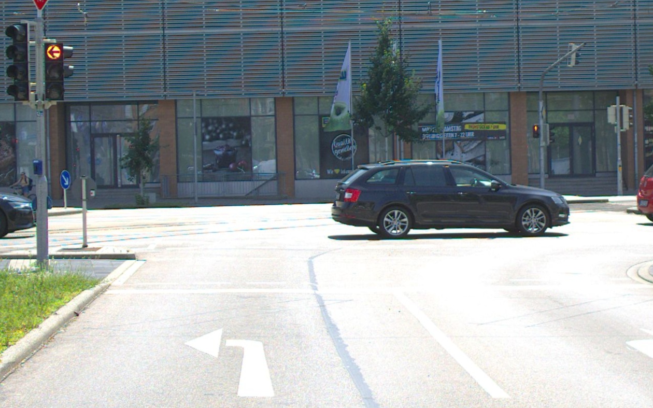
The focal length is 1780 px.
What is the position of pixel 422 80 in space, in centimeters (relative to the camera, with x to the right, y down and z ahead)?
(394, -505, 7293)

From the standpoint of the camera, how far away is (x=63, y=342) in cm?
1552

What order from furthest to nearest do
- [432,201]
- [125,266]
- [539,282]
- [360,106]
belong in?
[360,106] > [432,201] > [125,266] > [539,282]

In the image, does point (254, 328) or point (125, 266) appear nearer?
point (254, 328)

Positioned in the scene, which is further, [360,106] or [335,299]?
[360,106]

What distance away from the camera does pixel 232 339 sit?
52.2ft

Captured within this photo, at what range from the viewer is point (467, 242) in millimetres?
32588

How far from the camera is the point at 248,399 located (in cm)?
1186

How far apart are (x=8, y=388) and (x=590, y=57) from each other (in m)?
58.1

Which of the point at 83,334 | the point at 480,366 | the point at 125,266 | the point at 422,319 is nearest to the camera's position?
the point at 480,366

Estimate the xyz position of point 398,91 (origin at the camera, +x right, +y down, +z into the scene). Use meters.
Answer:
(2.94, -4.52, 71.89)

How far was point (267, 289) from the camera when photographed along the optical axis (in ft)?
72.7

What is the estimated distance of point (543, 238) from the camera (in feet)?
110

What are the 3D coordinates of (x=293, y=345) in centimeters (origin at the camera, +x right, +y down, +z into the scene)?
(-29, 123, 1554)

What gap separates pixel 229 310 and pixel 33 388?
262 inches

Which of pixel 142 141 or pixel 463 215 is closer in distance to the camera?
pixel 463 215

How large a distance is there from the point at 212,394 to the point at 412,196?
2182 centimetres

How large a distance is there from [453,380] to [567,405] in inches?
61.2

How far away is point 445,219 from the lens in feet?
111

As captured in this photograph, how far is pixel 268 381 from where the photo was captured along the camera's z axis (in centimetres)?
1278

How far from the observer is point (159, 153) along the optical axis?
72.4 m

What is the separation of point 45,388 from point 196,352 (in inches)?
104

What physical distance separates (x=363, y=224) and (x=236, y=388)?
839 inches
